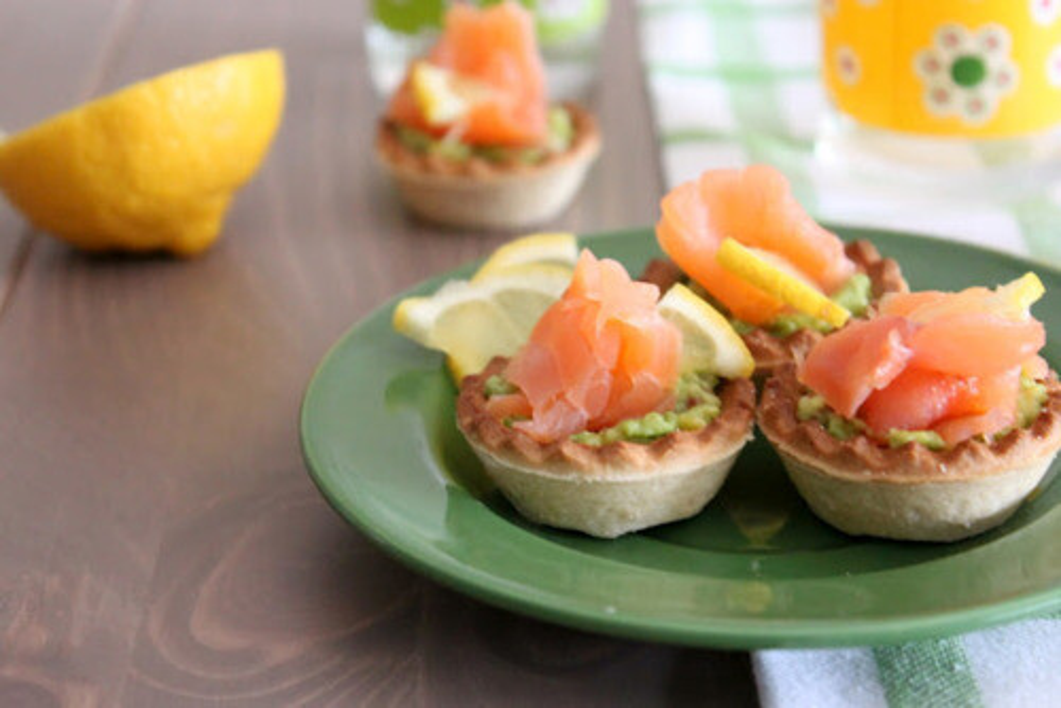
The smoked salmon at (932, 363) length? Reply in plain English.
The object referred to as the smoked salmon at (932, 363) is roughly 42 millimeters long.
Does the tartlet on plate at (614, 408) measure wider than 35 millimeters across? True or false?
true
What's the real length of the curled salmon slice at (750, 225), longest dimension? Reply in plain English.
Along its longest axis, the curled salmon slice at (750, 225) measures 39 millimeters.
